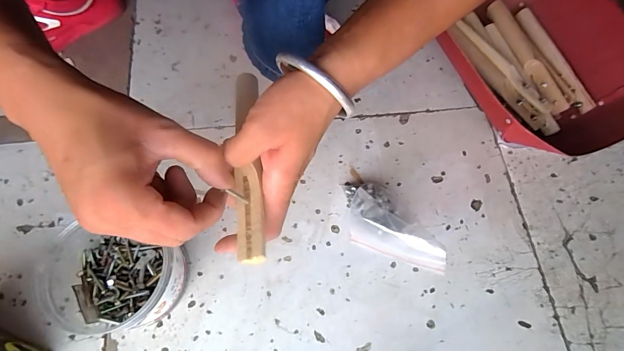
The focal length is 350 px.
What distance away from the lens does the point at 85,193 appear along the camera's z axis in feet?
0.597

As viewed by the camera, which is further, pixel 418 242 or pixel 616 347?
pixel 616 347

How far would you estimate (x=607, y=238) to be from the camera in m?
0.440

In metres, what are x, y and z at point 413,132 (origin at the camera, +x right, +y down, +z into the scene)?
(0.141, -0.060, 0.485)

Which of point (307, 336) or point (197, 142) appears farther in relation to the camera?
point (307, 336)

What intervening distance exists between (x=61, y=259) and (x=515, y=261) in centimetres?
53.7

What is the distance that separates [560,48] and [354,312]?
0.461m

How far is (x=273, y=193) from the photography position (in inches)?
9.27

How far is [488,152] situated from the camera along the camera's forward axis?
480 millimetres

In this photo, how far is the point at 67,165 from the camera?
185mm

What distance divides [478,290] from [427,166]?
164 millimetres

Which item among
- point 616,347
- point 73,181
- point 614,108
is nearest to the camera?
point 73,181

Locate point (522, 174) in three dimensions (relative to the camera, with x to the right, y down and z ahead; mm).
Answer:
(283, -1, 469)

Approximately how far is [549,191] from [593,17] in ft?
0.758

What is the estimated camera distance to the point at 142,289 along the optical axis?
1.221ft

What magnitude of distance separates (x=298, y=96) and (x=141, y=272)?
0.290 m

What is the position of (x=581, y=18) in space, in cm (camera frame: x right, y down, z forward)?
(35.9, -20.9, 46.5)

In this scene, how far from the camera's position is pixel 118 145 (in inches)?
7.33

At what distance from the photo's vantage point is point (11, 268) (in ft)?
1.297

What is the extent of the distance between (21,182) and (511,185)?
2.051 feet

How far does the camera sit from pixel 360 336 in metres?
0.386

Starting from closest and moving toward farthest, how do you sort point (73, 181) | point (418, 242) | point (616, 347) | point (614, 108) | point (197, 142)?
point (73, 181) → point (197, 142) → point (418, 242) → point (616, 347) → point (614, 108)

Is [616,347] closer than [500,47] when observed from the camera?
Yes
